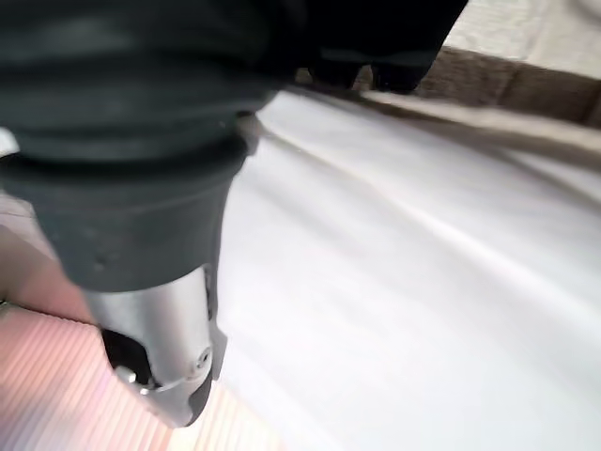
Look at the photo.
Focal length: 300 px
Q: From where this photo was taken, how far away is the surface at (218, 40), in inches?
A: The camera is 4.2 inches from the surface at (218, 40).
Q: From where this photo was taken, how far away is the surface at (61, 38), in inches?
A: The camera is 3.6 inches from the surface at (61, 38).
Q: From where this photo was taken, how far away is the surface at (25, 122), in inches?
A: The camera is 4.1 inches from the surface at (25, 122).
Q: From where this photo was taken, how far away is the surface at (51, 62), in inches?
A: The camera is 3.7 inches from the surface at (51, 62).
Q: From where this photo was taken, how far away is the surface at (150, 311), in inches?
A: The camera is 6.6 inches from the surface at (150, 311).
